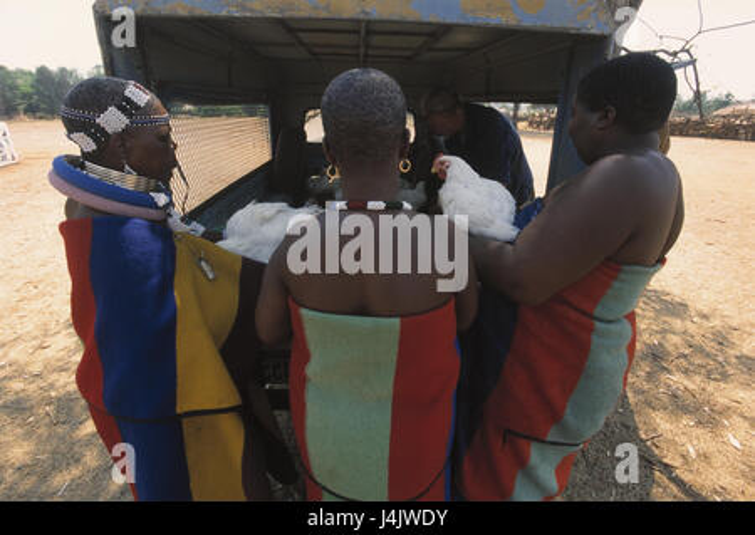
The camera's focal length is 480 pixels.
Range to pixel (349, 2)? [cm] No need to be exact. Answer: 104 centimeters
What is the distance between the camera and the red blue yellow blanket at pixel (168, 354)? [cm] No need to be exact. Answer: 95 centimeters
If I'm looking through this camera, how far away is the white beaded headband? [cm] No need to be exact. Answer: 95 centimeters
Give the depth of pixel (381, 250) relative to the camera. [cm] No need to be exact. Answer: 82 centimeters
